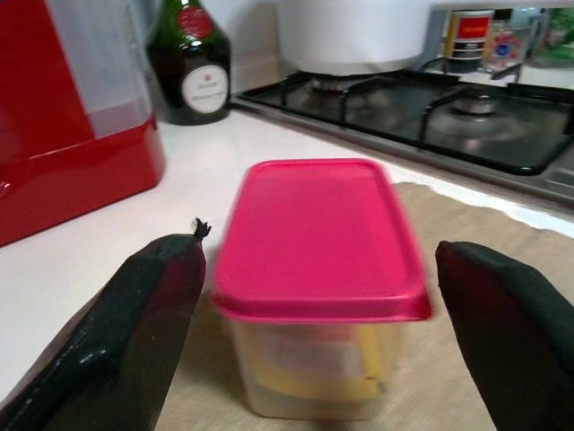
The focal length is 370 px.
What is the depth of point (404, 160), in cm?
32.7
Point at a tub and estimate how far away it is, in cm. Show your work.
Pixel: (321, 297)
Edges: (211, 289), (427, 289)
Apparent span = 427 - 211 = 216 px
Real span: about 6.3 cm
Distance from the camera = focal length * real span / apparent span = 370 * 6.3 / 216 = 10.8 cm
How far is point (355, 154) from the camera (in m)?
0.346
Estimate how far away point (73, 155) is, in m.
0.256
